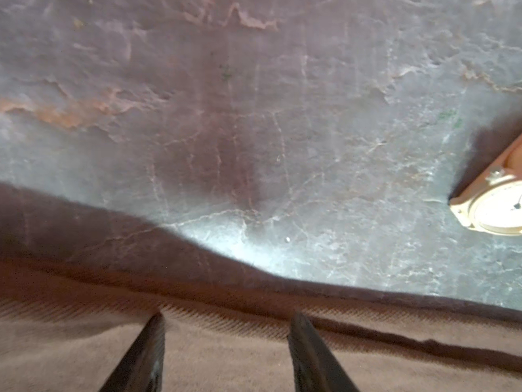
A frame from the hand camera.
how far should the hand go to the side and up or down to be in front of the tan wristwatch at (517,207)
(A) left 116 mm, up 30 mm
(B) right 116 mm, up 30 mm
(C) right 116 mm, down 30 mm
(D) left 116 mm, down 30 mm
B
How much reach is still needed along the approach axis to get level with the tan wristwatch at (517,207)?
27 mm
